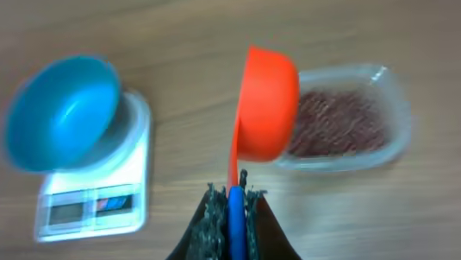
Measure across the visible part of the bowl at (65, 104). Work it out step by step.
Physical size: about 16.9 cm
Edges: (19, 168), (99, 58)
Apparent size = sqrt((99 - 19)^2 + (168 - 58)^2) = 136 px
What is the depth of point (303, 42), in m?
0.464
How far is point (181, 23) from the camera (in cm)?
54.2
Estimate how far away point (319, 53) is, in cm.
44.8
